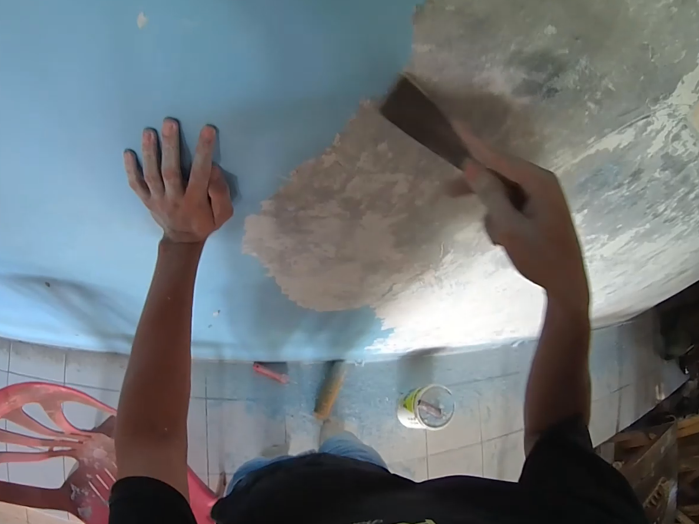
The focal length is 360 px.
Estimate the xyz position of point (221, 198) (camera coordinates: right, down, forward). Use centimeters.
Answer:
(-12.7, -6.3, 34.2)

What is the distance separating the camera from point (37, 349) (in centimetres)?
108.5

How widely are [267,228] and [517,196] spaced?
30.8cm

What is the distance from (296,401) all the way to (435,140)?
4.132ft

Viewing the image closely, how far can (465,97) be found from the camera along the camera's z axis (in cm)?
27.9

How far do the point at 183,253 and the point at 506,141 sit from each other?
14.42 inches

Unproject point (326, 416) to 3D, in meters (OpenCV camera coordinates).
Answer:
(-0.078, 0.607, 1.329)

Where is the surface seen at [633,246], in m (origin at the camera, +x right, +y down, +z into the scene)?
(0.720, -0.027, 0.702)

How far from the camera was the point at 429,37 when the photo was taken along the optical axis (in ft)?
0.726

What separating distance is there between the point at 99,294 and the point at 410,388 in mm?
1255

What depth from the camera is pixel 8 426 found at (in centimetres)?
86.0

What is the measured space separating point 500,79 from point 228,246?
1.308ft

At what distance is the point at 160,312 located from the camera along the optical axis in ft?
1.077

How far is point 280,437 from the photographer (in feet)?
4.082

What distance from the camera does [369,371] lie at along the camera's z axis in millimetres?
1457

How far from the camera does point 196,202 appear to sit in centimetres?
32.9

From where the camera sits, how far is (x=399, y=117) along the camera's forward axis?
27.8cm
